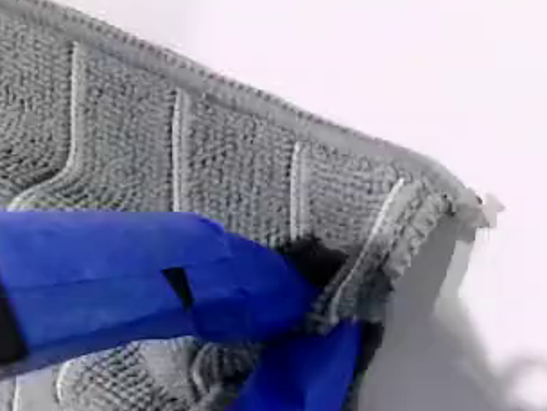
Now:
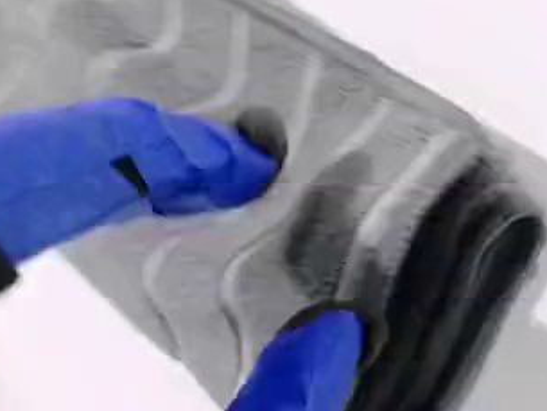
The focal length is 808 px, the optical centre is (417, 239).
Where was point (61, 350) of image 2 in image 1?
out of view
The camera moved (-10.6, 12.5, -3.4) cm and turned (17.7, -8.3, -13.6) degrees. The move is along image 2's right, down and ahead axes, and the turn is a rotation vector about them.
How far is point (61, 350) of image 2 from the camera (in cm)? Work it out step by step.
Match in image 1: out of view, so can't triangulate
Depth by eye ≈ 29.3 cm
